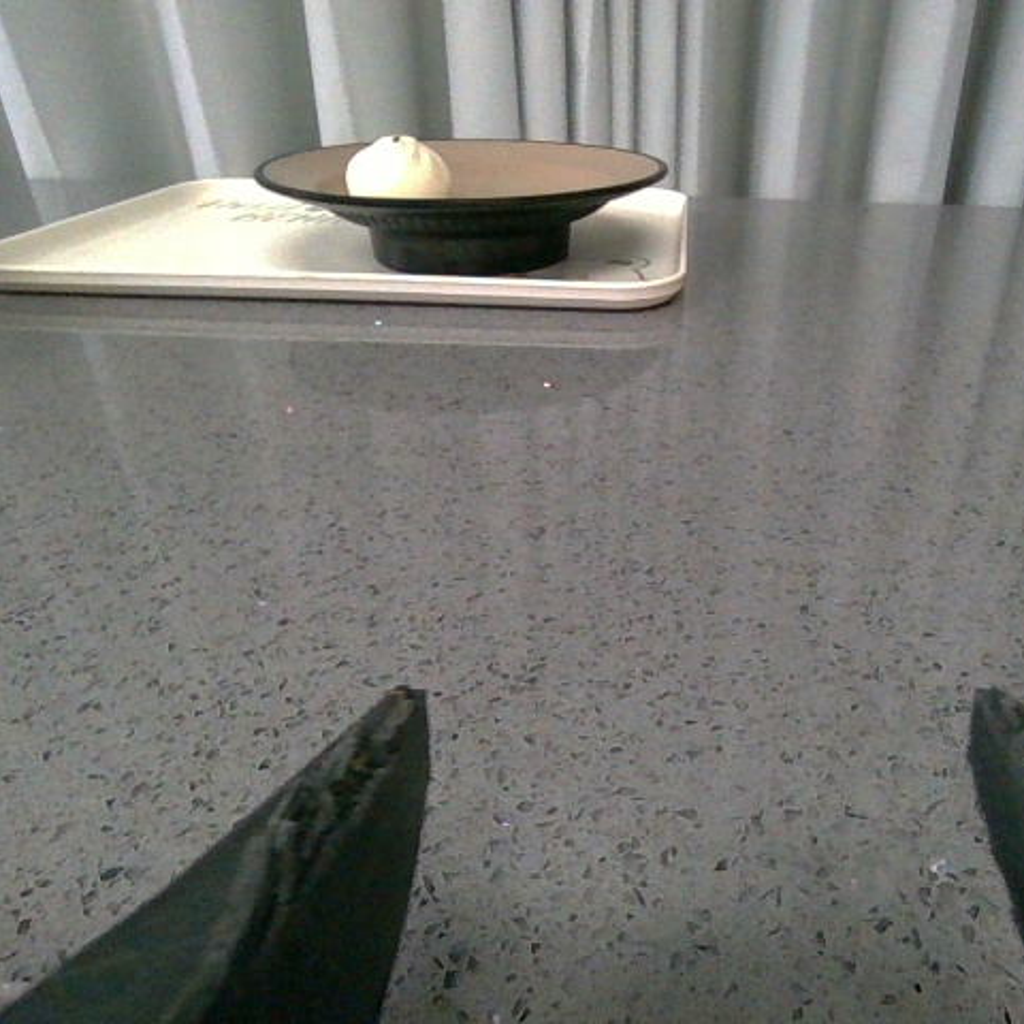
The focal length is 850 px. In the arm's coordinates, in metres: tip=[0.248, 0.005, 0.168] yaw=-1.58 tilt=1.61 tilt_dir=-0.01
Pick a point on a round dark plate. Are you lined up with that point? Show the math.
Round dark plate: at (444, 240)
Where the gripper would land if it went straight down: (675, 990)
Gap right in the picture ≈ -0.097 m
Gap up in the picture ≈ 0.374 m
Picture right, in the arm's axes = (cos(yaw), sin(yaw)) = (cos(-1.58), sin(-1.58)) = (-0.009, -1.000)
Picture up, in the arm's axes = (-sin(yaw), cos(yaw)) = (1.000, -0.009)
Move = gap right × picture right + gap up × picture up = -0.097 × (-0.009, -1.000) + 0.374 × (1.000, -0.009) = (0.375, 0.094) m
Target = tip + move = (0.248, 0.005) + (0.375, 0.094) = (0.623, 0.099) m
Distance to move = √(0.375² + 0.094²) = 0.387 m
Lined up (within 0.02 m)? 0.387 ≥ 0.02, so no
